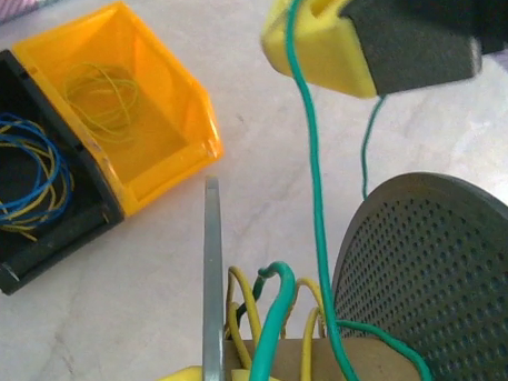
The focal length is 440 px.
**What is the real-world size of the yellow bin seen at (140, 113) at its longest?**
The length of the yellow bin seen at (140, 113) is about 18.2 cm.

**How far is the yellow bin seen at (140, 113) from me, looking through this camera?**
The z-distance from the camera to the yellow bin seen at (140, 113) is 47.5 cm.

